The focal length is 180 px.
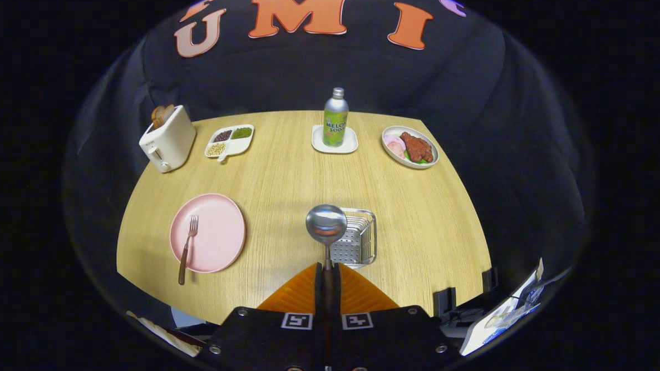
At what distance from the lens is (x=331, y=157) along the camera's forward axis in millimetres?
497

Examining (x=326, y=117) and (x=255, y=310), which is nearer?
(x=255, y=310)

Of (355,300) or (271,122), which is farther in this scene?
(271,122)

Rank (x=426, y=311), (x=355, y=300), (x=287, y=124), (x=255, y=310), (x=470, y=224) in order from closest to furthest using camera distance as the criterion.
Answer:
(x=255, y=310)
(x=355, y=300)
(x=426, y=311)
(x=470, y=224)
(x=287, y=124)

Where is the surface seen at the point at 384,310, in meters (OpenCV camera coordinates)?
(0.026, 0.066, 0.062)

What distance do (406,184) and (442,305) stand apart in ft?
1.139

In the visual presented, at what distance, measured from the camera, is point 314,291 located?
3.53 inches

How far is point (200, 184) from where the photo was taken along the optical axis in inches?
16.06

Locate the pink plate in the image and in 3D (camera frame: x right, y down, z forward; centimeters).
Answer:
[218, 217], at (-24.8, 8.0, 34.6)

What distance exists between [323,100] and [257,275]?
28.69 inches

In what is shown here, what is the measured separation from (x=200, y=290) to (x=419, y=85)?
3.394 feet

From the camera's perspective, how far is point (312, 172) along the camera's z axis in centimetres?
45.8

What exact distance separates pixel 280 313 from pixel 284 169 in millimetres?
425

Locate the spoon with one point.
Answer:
(326, 224)

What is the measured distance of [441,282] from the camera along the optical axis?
10.81 inches

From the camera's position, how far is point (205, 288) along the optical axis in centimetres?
24.3

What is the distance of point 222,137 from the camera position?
52.6 centimetres

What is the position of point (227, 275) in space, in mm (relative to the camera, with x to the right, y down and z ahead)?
(-201, 199, 272)

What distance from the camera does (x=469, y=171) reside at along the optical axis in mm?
776
